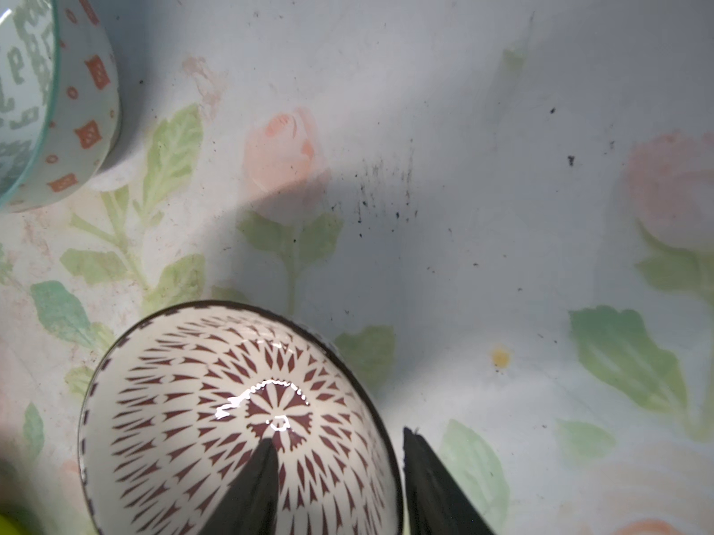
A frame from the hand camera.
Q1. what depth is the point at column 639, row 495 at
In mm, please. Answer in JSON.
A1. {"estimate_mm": 134}

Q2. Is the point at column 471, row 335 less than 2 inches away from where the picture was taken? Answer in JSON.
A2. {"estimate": false}

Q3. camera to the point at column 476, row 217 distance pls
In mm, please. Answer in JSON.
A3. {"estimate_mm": 136}

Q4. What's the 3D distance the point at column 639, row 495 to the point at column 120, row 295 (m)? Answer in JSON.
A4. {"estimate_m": 0.269}

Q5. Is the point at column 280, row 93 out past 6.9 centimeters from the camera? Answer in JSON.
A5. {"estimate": true}

